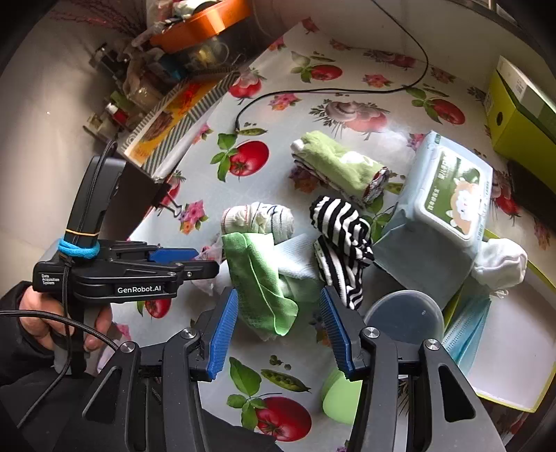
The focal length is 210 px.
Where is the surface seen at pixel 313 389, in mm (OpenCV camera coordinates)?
(38, 162, 183)

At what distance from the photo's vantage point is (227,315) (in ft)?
0.312

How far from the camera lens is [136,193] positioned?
399mm

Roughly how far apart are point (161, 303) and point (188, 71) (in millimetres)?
656

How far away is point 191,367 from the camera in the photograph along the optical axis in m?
0.060

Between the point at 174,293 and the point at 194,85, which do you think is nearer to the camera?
the point at 174,293

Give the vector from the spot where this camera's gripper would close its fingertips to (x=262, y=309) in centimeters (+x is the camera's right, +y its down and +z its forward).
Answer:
(-1.5, 2.9, 5.4)

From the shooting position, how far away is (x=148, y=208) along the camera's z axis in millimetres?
362

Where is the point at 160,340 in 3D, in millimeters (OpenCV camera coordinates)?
(-176, 157, 258)

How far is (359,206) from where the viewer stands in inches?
9.09

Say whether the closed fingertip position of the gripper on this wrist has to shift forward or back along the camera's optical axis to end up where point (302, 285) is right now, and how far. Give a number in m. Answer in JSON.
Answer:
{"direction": "forward", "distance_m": 0.051}

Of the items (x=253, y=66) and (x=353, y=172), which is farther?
(x=253, y=66)

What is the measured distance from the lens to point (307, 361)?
0.196 m

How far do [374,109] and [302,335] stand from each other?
0.335m

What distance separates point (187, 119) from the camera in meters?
0.384

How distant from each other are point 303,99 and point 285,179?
0.174 meters

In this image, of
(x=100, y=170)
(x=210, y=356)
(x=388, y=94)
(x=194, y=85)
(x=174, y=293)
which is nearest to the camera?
(x=210, y=356)

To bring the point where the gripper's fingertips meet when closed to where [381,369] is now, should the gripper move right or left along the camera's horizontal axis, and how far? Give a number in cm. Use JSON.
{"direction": "right", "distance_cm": 3.4}

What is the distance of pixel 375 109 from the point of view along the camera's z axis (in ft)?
0.878

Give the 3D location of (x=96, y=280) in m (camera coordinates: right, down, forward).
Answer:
(-0.120, 0.029, 0.101)

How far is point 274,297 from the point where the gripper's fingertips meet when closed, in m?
0.047

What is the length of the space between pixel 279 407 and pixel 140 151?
62.0 centimetres

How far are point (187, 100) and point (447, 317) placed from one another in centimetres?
66.9

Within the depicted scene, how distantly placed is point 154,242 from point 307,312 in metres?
0.271

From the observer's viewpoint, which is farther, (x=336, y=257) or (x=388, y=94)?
(x=388, y=94)

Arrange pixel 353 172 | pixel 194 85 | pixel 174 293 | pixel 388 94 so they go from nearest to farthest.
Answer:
pixel 174 293 → pixel 353 172 → pixel 388 94 → pixel 194 85

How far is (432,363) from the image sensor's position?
5.3cm
